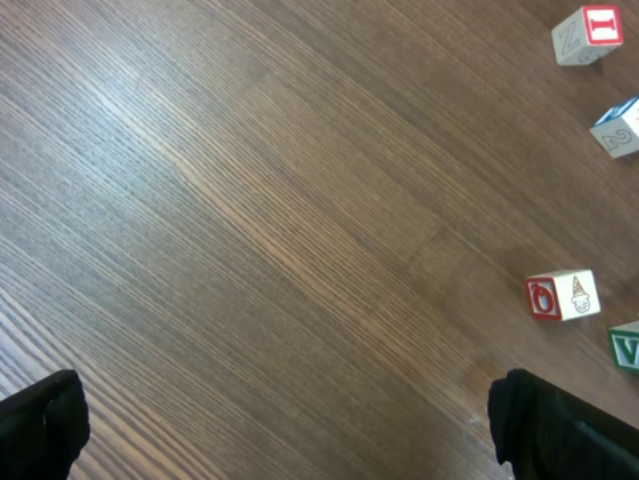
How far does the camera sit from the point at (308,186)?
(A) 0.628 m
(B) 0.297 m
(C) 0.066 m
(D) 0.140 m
(B)
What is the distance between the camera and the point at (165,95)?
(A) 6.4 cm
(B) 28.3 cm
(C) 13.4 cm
(B)
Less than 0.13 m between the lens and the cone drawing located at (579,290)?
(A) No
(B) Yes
(A)
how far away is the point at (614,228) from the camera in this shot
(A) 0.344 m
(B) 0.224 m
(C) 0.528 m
(A)
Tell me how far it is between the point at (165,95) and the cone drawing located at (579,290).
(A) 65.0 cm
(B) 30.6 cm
(B)
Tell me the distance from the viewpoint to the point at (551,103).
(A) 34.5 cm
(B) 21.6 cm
(A)
